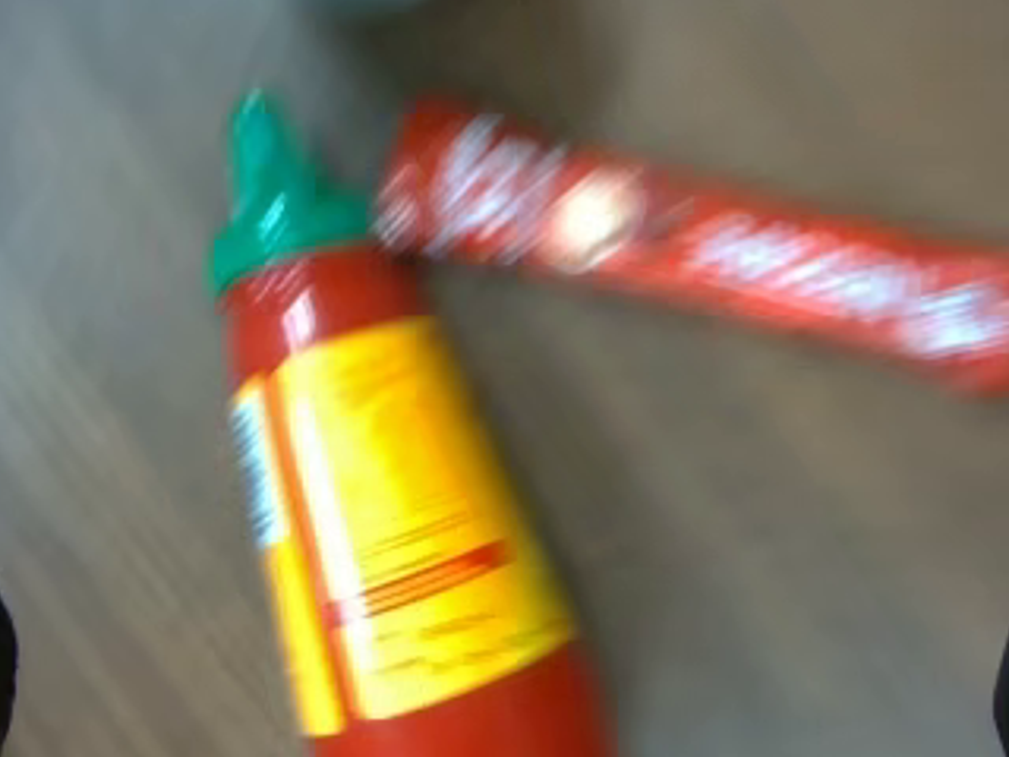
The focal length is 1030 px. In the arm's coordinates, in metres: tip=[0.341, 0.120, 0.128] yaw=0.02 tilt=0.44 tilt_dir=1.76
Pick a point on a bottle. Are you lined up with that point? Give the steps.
Bottle: at (436, 667)
Going straight down, the gripper lands at: (560, 426)
Error right in the picture: about -0.020 m
Error up in the picture: about -0.035 m
Picture right, in the arm's axes = (cos(yaw), sin(yaw)) = (cos(0.02), sin(0.02)) = (1.000, 0.020)
Picture up, in the arm's axes = (-sin(yaw), cos(yaw)) = (-0.020, 1.000)
Move = error right * picture right + error up * picture up = -0.020 * (1.000, 0.020) + (-0.035) * (-0.020, 1.000) = (-0.019, -0.035) m
New position = tip + move = (0.341, 0.120) + (-0.019, -0.035) = (0.322, 0.085) m
Distance to move = sqrt((-0.019)^2 + (-0.035)^2) = 0.040 m
Lined up (within 0.02 m)? 0.040 >= 0.02, so no
